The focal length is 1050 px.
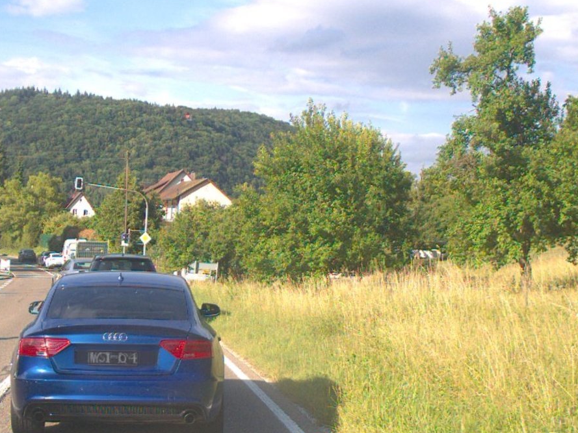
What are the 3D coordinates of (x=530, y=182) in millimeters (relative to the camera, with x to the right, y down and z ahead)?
(6878, -929, 31168)

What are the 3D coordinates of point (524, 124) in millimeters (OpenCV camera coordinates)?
(7067, -2630, 32966)

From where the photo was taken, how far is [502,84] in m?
32.3

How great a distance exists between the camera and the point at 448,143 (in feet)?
103

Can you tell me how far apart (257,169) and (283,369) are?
23.9 meters

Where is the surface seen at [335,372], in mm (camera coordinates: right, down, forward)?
(552, 1765, 12491)

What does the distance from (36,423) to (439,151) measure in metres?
24.6

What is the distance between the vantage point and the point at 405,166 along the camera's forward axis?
49.3 meters

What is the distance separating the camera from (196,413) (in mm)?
7957

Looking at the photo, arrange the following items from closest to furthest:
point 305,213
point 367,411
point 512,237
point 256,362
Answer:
point 367,411 → point 256,362 → point 512,237 → point 305,213

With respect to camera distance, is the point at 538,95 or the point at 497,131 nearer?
the point at 497,131

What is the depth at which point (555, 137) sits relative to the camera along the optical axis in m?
31.9

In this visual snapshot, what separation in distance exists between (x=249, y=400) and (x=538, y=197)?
23146 mm

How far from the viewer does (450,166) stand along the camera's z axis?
34.4 m

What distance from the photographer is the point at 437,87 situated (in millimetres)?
32569

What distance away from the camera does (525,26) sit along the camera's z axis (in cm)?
3210

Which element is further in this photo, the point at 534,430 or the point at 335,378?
the point at 335,378

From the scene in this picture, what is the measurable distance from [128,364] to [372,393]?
11.0ft

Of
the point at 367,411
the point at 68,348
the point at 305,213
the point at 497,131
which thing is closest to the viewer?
the point at 68,348

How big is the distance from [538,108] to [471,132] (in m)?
2.53

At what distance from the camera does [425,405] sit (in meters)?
9.68

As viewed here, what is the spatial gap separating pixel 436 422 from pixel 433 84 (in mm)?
24475

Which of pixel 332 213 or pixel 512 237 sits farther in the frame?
pixel 332 213
